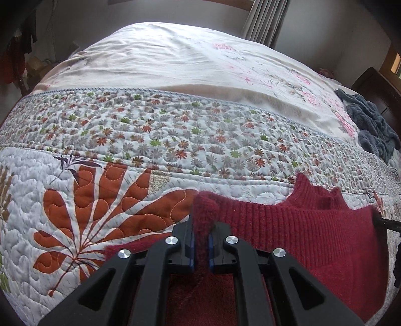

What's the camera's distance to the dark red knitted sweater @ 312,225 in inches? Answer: 5.0 inches
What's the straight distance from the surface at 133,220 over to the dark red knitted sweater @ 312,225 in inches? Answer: 7.2 inches
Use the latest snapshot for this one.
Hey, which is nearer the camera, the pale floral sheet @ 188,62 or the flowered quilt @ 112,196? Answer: The flowered quilt
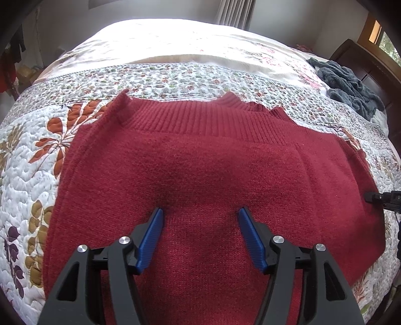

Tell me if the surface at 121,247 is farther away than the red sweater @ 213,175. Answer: No
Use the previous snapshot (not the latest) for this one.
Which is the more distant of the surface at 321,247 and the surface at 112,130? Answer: The surface at 112,130
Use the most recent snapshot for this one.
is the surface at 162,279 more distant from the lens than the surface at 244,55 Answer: No
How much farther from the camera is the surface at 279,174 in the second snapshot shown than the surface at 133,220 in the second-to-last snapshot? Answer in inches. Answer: 0.9 inches
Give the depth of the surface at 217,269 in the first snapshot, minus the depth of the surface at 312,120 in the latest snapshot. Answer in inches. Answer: -8.6 inches
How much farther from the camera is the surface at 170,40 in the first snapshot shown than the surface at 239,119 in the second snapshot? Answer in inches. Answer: 9.6 inches
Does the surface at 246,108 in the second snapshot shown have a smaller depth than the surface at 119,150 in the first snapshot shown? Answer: No
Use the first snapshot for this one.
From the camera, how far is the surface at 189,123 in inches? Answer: 8.2 inches
